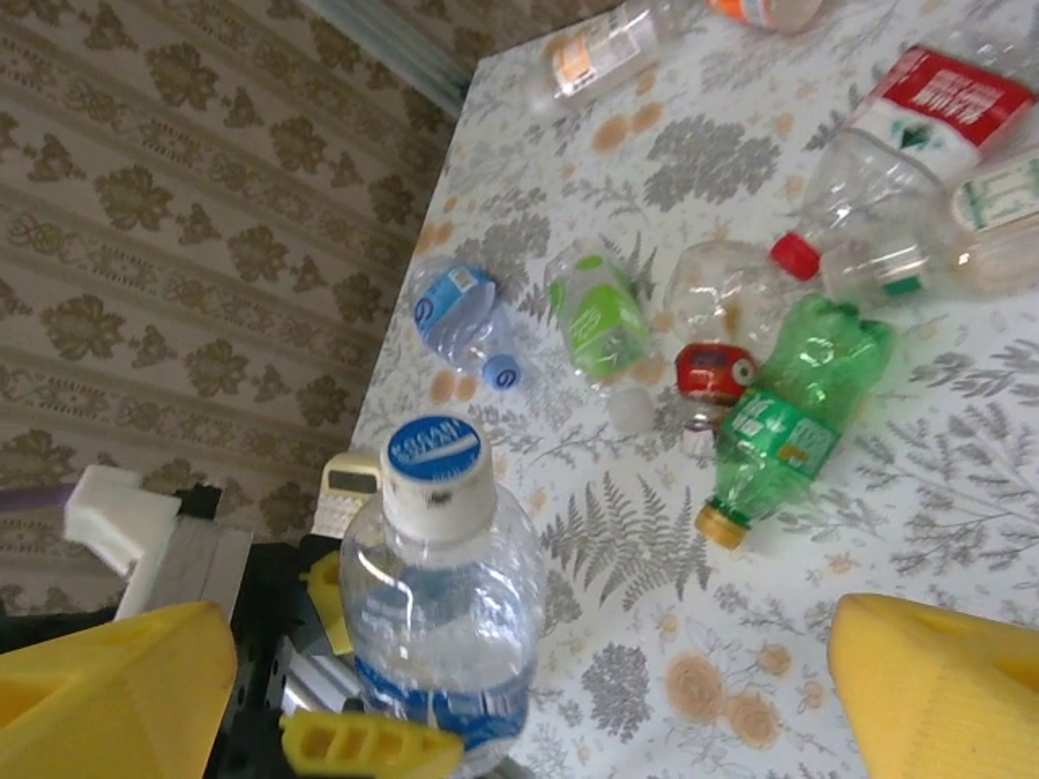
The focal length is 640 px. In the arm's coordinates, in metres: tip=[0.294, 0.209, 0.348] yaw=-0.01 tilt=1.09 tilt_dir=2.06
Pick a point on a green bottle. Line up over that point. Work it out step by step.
Green bottle: at (776, 438)
Where the gripper would land: (976, 668)
Gap right in the picture ≈ -0.053 m
Gap up in the picture ≈ 0.120 m
Picture right, in the arm's axes = (cos(yaw), sin(yaw)) = (cos(-0.01), sin(-0.01)) = (1.000, -0.010)
Picture up, in the arm's axes = (-sin(yaw), cos(yaw)) = (0.010, 1.000)
Move = gap right · picture right + gap up · picture up = -0.053 · (1.000, -0.010) + 0.120 · (0.010, 1.000) = (-0.052, 0.121) m
Target = tip + move = (0.294, 0.209) + (-0.052, 0.121) = (0.242, 0.330) m
Distance to move = √((-0.052)² + 0.121²) = 0.132 m
Already lined up (within 0.02 m)? 0.132 ≥ 0.02, so no
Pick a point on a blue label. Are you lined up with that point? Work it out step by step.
Blue label: at (489, 714)
Where the gripper would land: (976, 668)
Gap right in the picture ≈ -0.109 m
Gap up in the picture ≈ -0.015 m
Picture right, in the arm's axes = (cos(yaw), sin(yaw)) = (cos(-0.01), sin(-0.01)) = (1.000, -0.010)
Picture up, in the arm's axes = (-sin(yaw), cos(yaw)) = (0.010, 1.000)
Move = gap right · picture right + gap up · picture up = -0.109 · (1.000, -0.010) + (-0.015) · (0.010, 1.000) = (-0.109, -0.014) m
Target = tip + move = (0.294, 0.209) + (-0.109, -0.014) = (0.185, 0.195) m
Distance to move = √((-0.109)² + (-0.014)²) = 0.110 m
Lined up (within 0.02 m)? 0.110 ≥ 0.02, so no
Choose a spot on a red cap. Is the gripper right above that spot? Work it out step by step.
Red cap: at (796, 255)
Where the gripper would land: (976, 668)
Gap right in the picture ≈ -0.023 m
Gap up in the picture ≈ 0.243 m
Picture right, in the arm's axes = (cos(yaw), sin(yaw)) = (cos(-0.01), sin(-0.01)) = (1.000, -0.010)
Picture up, in the arm's axes = (-sin(yaw), cos(yaw)) = (0.010, 1.000)
Move = gap right · picture right + gap up · picture up = -0.023 · (1.000, -0.010) + 0.243 · (0.010, 1.000) = (-0.021, 0.243) m
Target = tip + move = (0.294, 0.209) + (-0.021, 0.243) = (0.273, 0.452) m
Distance to move = √((-0.021)² + 0.243²) = 0.244 m
Lined up (within 0.02 m)? 0.244 ≥ 0.02, so no
